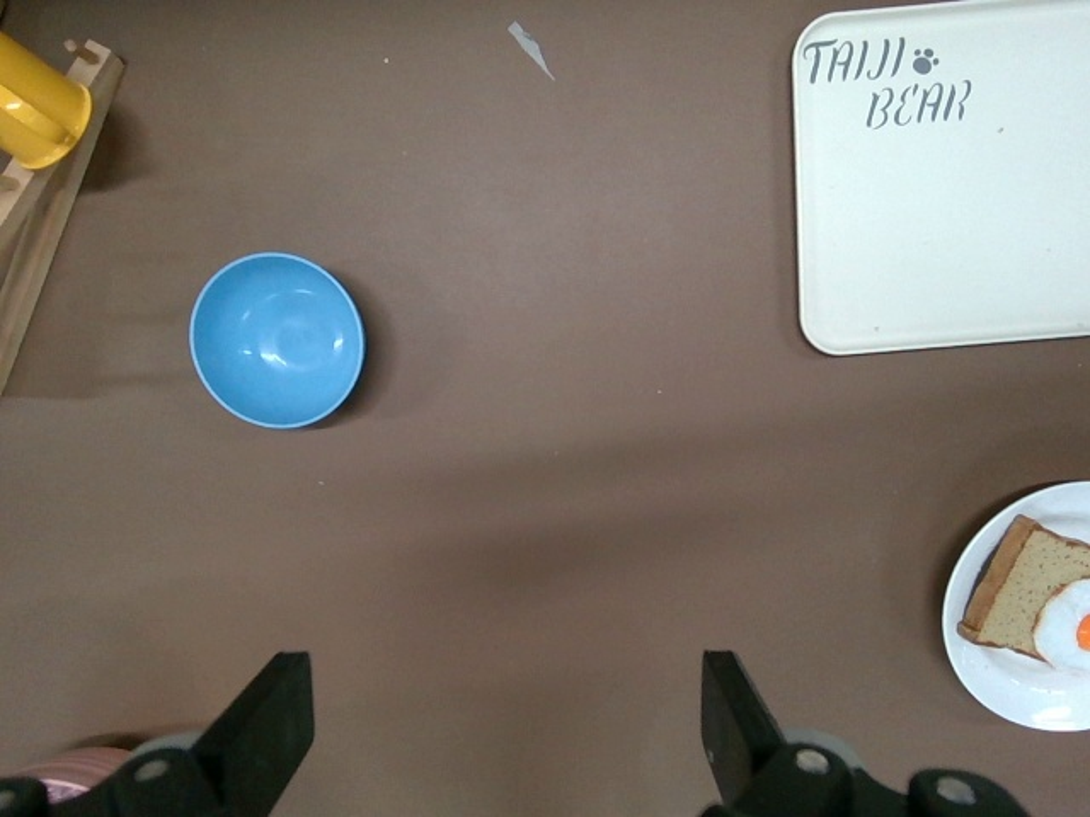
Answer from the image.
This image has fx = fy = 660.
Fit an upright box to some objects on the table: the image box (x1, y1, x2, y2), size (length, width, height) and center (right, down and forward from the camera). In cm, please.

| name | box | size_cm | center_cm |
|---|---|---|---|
| blue bowl | [189, 252, 366, 429] | [13.3, 12.8, 4.4] | [-21.2, -5.4, 53.8] |

